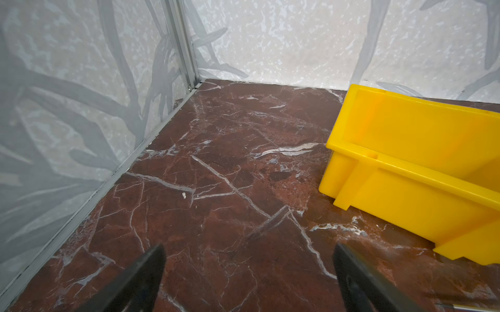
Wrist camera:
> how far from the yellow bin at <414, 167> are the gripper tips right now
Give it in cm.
13.4 cm
